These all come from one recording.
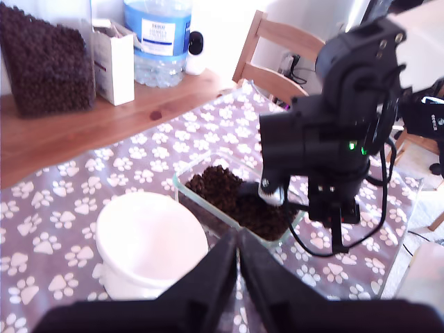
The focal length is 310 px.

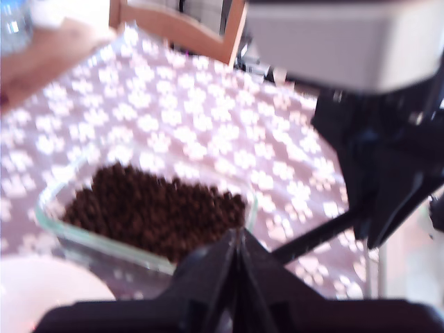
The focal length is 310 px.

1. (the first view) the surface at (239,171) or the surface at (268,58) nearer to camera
the surface at (239,171)
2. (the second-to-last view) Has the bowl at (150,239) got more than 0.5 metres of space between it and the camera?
no
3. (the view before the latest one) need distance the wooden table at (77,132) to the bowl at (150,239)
0.315 metres
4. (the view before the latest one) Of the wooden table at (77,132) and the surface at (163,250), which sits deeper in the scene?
the wooden table at (77,132)
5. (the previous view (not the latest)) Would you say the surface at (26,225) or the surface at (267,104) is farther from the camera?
the surface at (267,104)
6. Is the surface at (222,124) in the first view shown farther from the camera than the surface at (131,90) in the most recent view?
yes
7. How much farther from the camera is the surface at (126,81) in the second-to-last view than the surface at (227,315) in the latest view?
0.577 metres
